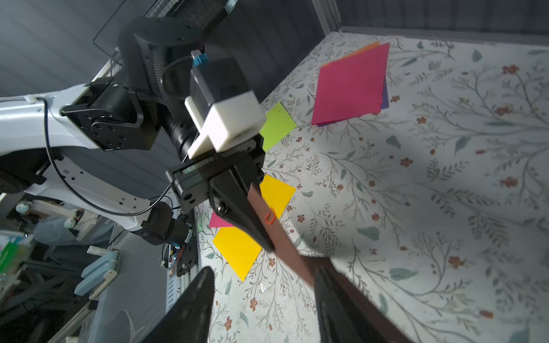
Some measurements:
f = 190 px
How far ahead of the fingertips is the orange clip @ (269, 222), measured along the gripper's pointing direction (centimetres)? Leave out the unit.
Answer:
6.2
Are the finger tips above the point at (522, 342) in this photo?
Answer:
yes
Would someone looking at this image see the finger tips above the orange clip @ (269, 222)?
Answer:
no
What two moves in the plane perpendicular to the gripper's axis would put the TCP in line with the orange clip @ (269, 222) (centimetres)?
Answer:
right: 0.2 / down: 2.1
